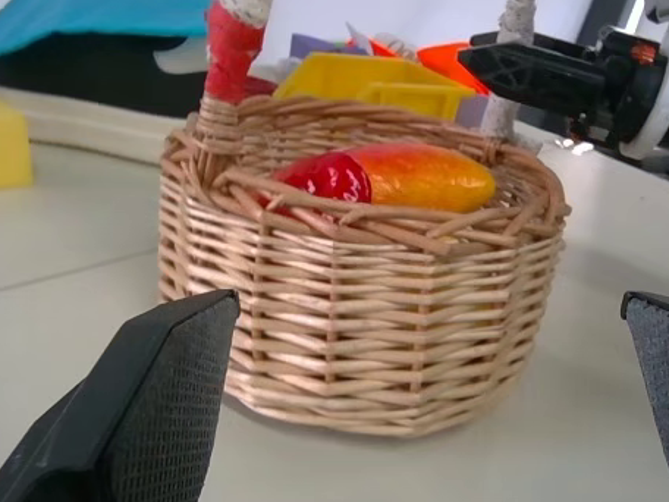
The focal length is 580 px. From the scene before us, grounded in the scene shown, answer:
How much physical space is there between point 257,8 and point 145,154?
0.295 metres

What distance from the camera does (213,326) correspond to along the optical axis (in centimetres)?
9.1

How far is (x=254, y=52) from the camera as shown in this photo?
21.5 cm

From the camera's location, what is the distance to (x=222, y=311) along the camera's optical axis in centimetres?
9.6

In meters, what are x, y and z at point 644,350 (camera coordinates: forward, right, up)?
(0.092, 0.051, -0.016)

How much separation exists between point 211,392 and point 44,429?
2.9 cm

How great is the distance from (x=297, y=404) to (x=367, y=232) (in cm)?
7.8

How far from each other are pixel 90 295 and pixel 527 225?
22.7 centimetres

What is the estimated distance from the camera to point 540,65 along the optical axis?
290 mm

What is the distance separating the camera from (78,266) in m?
0.341

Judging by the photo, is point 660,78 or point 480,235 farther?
point 660,78

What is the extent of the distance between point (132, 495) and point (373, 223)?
0.153 metres

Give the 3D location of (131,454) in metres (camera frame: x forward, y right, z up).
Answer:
(0.064, -0.022, -0.022)

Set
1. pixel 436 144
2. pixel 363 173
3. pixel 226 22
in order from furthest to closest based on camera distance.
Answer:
pixel 436 144
pixel 363 173
pixel 226 22

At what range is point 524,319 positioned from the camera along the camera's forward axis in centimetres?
25.3

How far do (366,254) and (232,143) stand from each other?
6.5cm

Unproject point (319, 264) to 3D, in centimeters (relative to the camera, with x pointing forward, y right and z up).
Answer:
(21.3, -0.5, -0.5)

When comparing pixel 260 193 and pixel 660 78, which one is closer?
pixel 260 193

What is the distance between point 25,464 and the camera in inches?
2.35

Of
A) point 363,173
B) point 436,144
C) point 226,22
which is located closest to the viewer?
point 226,22

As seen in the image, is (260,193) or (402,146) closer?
(260,193)

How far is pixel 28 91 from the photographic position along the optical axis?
463 mm

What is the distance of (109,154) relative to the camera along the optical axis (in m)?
0.487
